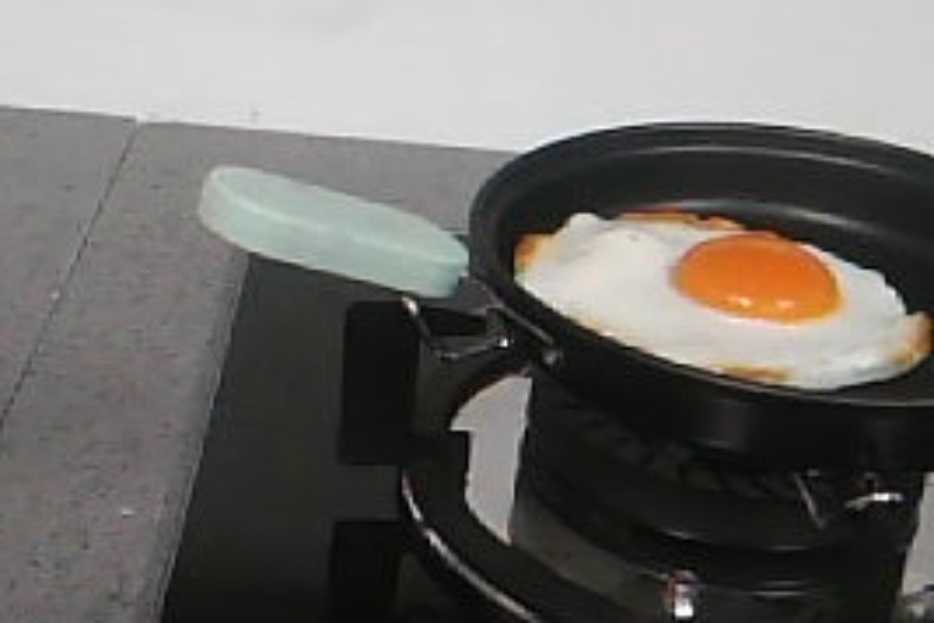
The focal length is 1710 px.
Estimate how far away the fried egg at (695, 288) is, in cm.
43.9
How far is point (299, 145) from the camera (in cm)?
72.1
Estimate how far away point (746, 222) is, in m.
0.517
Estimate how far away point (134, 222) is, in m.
0.637
